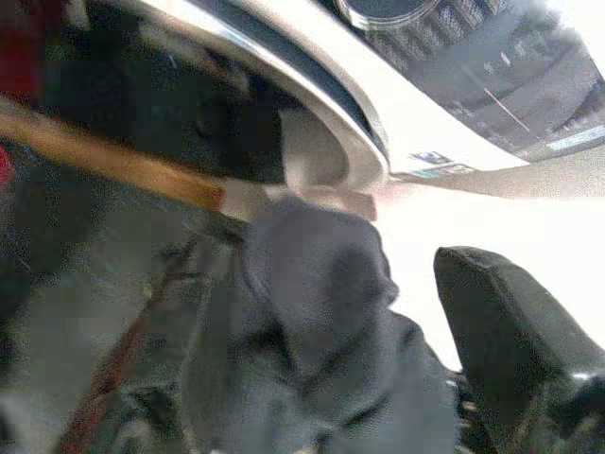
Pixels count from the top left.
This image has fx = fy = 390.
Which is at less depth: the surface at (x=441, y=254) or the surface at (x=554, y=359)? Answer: surface at (x=554, y=359)
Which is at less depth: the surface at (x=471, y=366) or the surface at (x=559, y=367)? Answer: surface at (x=559, y=367)
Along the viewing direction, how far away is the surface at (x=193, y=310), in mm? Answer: 66
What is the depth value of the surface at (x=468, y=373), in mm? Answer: 83
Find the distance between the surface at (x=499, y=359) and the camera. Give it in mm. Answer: 71
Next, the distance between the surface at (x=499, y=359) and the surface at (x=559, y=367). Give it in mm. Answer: 14
